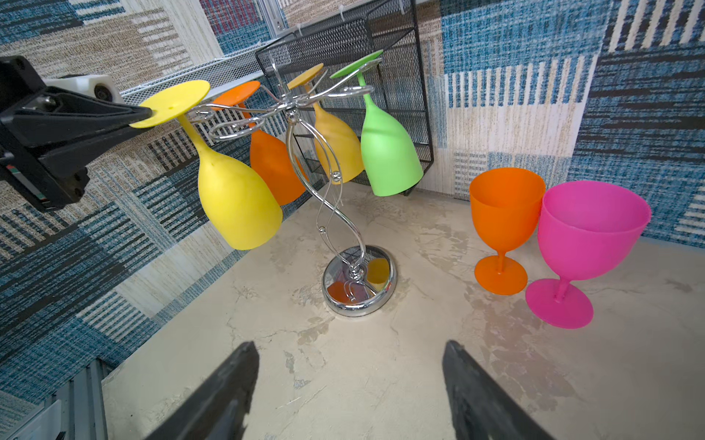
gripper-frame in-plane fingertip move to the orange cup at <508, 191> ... Right by 224 millimeters and down by 38 millimeters.
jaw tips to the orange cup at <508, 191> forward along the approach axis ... 270 millimeters.
